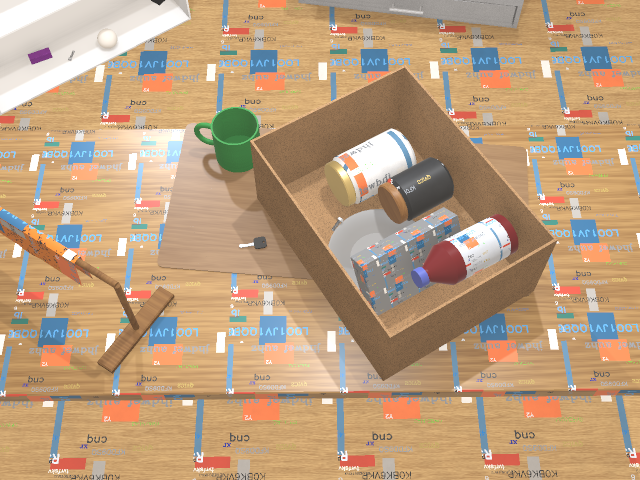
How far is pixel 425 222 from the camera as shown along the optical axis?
1358 mm

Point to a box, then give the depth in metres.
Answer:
(399, 259), 1.331 metres

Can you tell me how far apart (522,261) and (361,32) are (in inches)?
74.20

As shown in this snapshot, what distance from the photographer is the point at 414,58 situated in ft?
9.595

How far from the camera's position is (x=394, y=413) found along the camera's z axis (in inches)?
90.64

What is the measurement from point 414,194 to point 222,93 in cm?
157.8

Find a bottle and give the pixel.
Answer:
(468,252)

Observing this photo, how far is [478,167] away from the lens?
4.533 feet

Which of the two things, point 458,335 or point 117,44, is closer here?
point 458,335

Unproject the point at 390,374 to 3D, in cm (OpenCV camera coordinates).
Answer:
(11.0, 21.0, 134.1)

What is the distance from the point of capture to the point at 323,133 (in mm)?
1465

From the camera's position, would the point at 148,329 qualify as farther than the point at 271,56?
No

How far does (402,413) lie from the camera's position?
230.2cm

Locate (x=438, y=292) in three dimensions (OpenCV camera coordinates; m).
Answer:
(0.196, 0.087, 1.421)

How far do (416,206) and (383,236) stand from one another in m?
0.091

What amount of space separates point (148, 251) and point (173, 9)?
70.46 inches

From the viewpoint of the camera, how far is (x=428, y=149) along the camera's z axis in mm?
1516

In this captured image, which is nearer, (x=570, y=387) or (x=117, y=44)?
(x=570, y=387)

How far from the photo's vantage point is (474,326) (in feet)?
4.569
